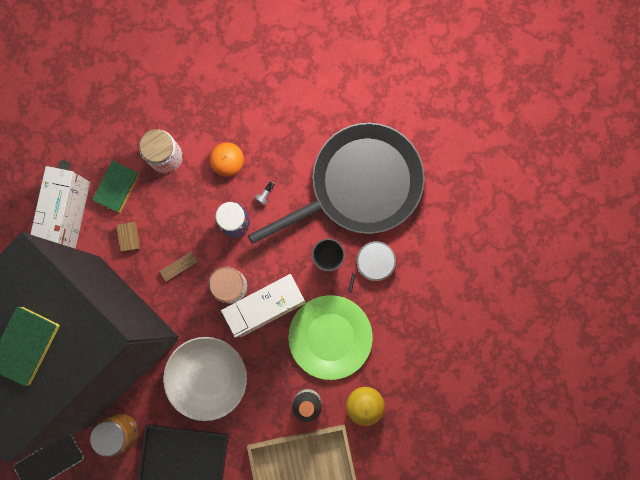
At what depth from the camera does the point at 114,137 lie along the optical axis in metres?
2.250

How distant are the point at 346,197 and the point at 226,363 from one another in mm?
443

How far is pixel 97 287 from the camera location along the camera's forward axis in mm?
1825

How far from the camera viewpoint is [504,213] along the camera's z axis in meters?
2.236

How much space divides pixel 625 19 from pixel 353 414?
1.056 m

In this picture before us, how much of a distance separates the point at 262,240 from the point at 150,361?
13.99 inches

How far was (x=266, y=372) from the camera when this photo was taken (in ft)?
7.241

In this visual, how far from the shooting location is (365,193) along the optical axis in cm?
223.6

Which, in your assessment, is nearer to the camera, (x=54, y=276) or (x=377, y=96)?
(x=54, y=276)

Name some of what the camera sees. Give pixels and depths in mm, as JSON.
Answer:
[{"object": "sponge", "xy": [115, 186], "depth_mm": 2214}, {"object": "bowl", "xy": [205, 378], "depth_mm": 2202}]

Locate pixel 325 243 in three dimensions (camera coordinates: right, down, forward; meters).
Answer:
(0.012, 0.007, 2.159)

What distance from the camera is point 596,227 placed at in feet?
7.328

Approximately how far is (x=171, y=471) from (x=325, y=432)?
34.1cm

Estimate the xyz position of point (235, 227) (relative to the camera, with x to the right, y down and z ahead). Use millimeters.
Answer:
(-172, -25, 2089)

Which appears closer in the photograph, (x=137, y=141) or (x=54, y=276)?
(x=54, y=276)

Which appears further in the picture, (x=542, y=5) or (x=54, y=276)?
(x=542, y=5)

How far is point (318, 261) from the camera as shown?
86.96 inches

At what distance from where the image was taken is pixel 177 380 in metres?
2.187
